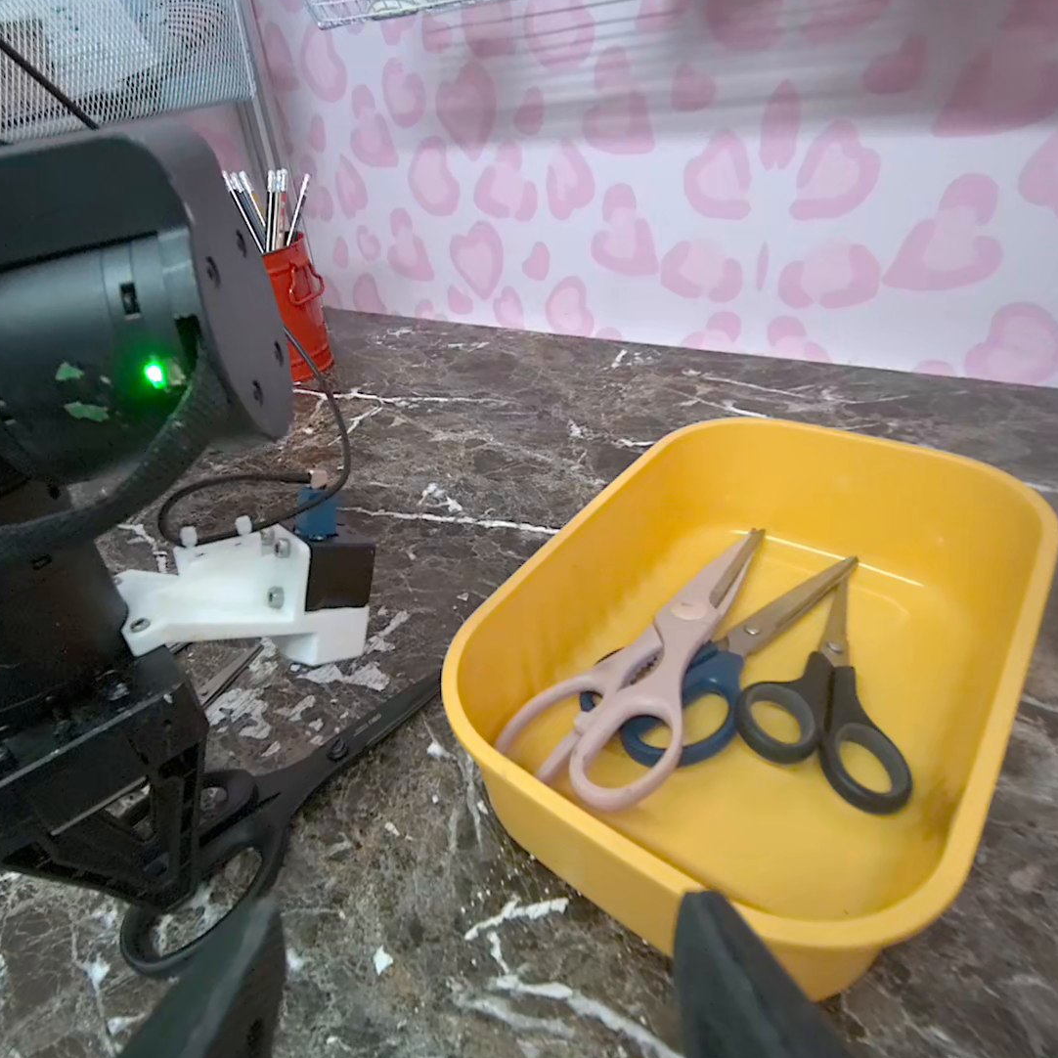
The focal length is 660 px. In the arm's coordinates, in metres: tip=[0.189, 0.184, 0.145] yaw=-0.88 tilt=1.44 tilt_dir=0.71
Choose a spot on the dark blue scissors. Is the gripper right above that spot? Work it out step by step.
Dark blue scissors: pixel (719, 665)
Where the gripper would land: below the image
Error right in the image ≈ 0.094 m
Error up in the image ≈ 0.167 m
Image right, in the arm's axes = (cos(yaw), sin(yaw)) = (cos(-0.88), sin(-0.88)) = (0.637, -0.771)
Image up, in the arm's axes = (-sin(yaw), cos(yaw)) = (0.771, 0.637)
Move = error right × image right + error up × image up = 0.094 × (0.637, -0.771) + 0.167 × (0.771, 0.637) = (0.189, 0.034) m
New position = tip + move = (0.189, 0.184) + (0.189, 0.034) = (0.378, 0.218) m
Distance to move = √(0.189² + 0.034²) = 0.192 m
Lined up (within 0.02 m)? 0.192 ≥ 0.02, so no
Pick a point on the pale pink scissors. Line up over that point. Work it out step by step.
Pale pink scissors: pixel (634, 681)
Where the gripper would land: below the image
Error right in the image ≈ 0.055 m
Error up in the image ≈ 0.159 m
Image right, in the arm's axes = (cos(yaw), sin(yaw)) = (cos(-0.88), sin(-0.88)) = (0.637, -0.771)
Image up, in the arm's axes = (-sin(yaw), cos(yaw)) = (0.771, 0.637)
Move = error right × image right + error up × image up = 0.055 × (0.637, -0.771) + 0.159 × (0.771, 0.637) = (0.158, 0.059) m
New position = tip + move = (0.189, 0.184) + (0.158, 0.059) = (0.347, 0.243) m
Distance to move = √(0.158² + 0.059²) = 0.169 m
Lined up to begin with (within 0.02 m)? 0.169 ≥ 0.02, so no
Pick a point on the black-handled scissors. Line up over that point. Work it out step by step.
Black-handled scissors: pixel (816, 697)
Where the gripper would land: below the image
Error right in the image ≈ 0.127 m
Error up in the image ≈ 0.146 m
Image right, in the arm's axes = (cos(yaw), sin(yaw)) = (cos(-0.88), sin(-0.88)) = (0.637, -0.771)
Image up, in the arm's axes = (-sin(yaw), cos(yaw)) = (0.771, 0.637)
Move = error right × image right + error up × image up = 0.127 × (0.637, -0.771) + 0.146 × (0.771, 0.637) = (0.193, -0.005) m
New position = tip + move = (0.189, 0.184) + (0.193, -0.005) = (0.382, 0.179) m
Distance to move = √(0.193² + (-0.005)²) = 0.193 m
Lined up to begin with (within 0.02 m)? 0.193 ≥ 0.02, so no
